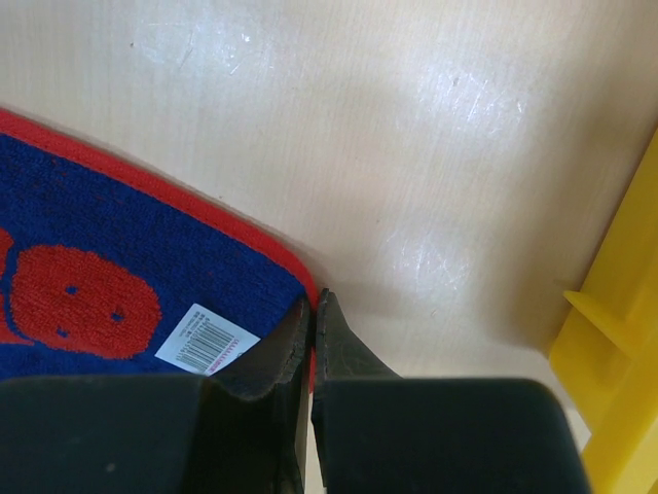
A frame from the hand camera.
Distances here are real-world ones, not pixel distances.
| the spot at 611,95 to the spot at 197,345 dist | 6.3 in |
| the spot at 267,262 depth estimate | 5.5 in |
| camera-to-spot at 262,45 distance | 4.7 in |
